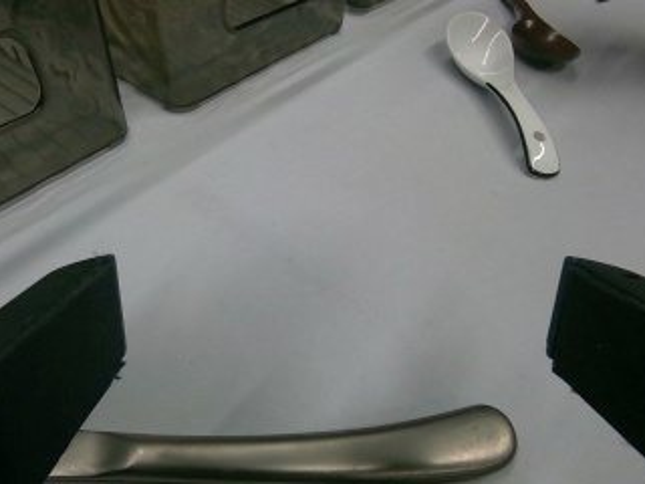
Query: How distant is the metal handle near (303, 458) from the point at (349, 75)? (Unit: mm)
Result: Around 216 mm.
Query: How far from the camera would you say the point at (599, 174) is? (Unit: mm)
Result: Around 230 mm.
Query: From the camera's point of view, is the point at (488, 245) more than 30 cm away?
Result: no
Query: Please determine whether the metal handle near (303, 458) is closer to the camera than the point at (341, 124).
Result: yes
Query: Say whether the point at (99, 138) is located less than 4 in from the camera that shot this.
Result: no
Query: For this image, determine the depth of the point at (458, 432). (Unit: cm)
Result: Close to 13.0 cm.
